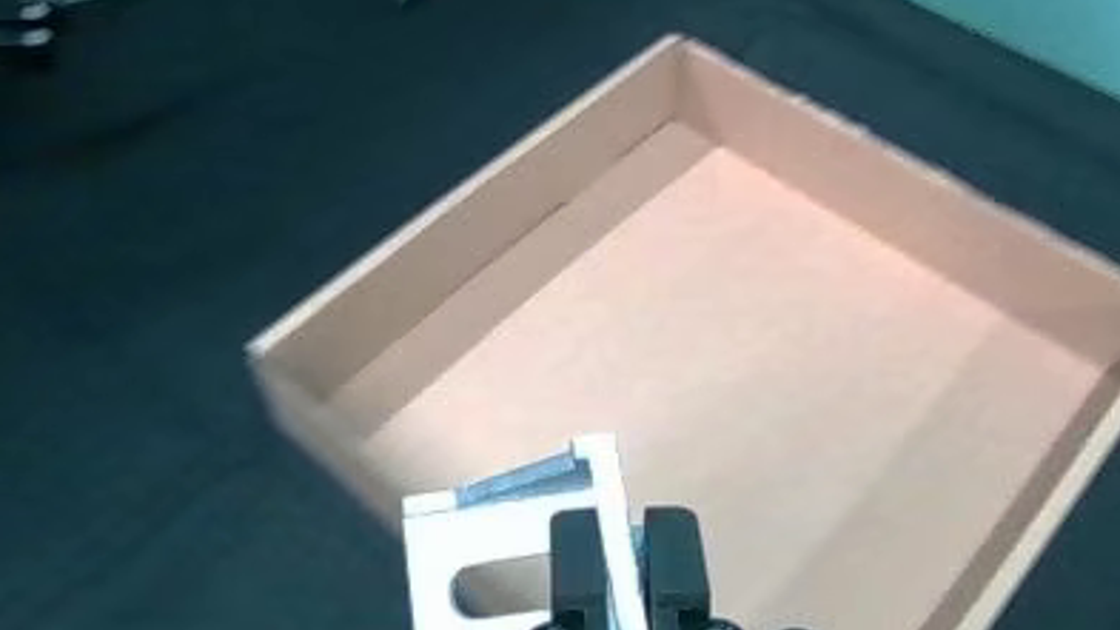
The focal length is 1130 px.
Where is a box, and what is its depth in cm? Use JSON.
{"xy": [844, 357], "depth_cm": 37.0}
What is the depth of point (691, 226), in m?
0.411
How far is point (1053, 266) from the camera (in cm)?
36.1
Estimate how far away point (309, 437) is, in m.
0.337
